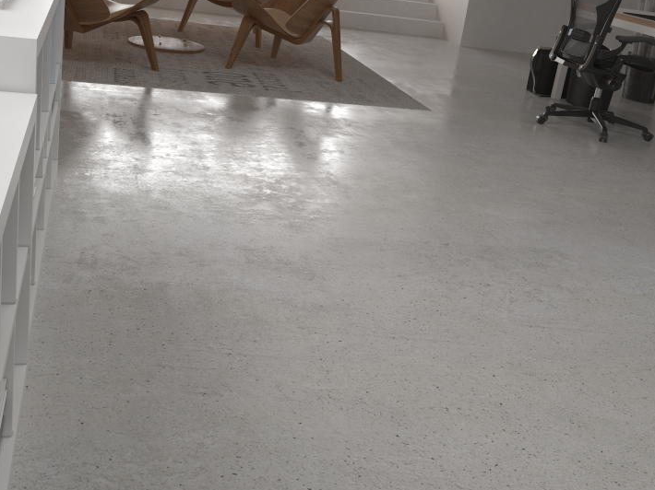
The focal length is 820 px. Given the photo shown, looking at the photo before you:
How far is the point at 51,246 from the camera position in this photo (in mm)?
2629

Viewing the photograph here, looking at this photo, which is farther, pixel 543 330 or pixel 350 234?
pixel 350 234

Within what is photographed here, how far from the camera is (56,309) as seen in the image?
2.27 metres

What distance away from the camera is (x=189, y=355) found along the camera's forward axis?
7.03 feet

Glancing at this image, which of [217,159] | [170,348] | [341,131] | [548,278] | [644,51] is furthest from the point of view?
[644,51]

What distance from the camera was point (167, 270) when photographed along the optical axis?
102 inches

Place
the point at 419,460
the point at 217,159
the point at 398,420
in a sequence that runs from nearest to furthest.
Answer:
1. the point at 419,460
2. the point at 398,420
3. the point at 217,159

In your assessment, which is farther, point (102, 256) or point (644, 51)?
point (644, 51)

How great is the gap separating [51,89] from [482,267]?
1.65 meters

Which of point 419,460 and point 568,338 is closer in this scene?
point 419,460

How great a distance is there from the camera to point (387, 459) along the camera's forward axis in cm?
187

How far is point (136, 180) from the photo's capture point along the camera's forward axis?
3336mm

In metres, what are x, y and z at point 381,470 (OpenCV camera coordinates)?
(0.12, 0.49, 1.83)

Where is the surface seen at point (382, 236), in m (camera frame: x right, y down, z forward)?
(0.21, -0.04, 3.15)

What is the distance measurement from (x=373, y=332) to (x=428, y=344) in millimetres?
162

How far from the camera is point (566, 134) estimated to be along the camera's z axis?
5.35m

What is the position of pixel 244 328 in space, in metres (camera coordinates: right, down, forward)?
(-0.24, 0.23, 2.32)

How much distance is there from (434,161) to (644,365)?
78.3 inches

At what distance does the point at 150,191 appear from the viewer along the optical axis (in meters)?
3.24

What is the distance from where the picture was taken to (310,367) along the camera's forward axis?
2.19 meters

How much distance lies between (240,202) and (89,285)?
0.97m

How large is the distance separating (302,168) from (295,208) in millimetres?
570

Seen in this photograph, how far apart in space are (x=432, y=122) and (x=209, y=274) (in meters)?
2.84
